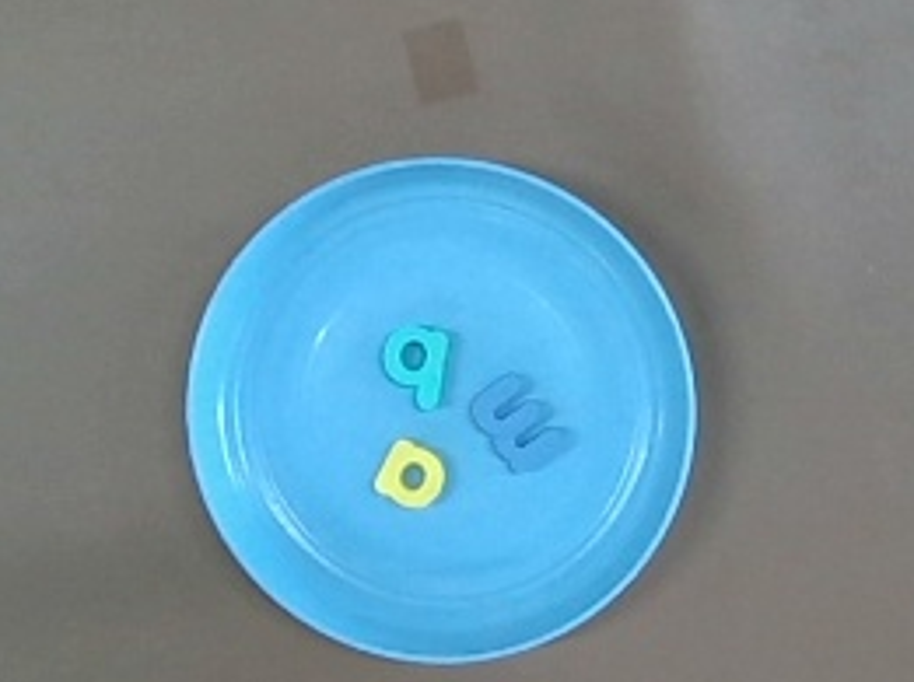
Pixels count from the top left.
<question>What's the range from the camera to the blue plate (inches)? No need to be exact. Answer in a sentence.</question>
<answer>The blue plate appears at a camera distance of 22 inches.</answer>
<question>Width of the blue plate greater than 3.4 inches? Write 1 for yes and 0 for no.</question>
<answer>1</answer>
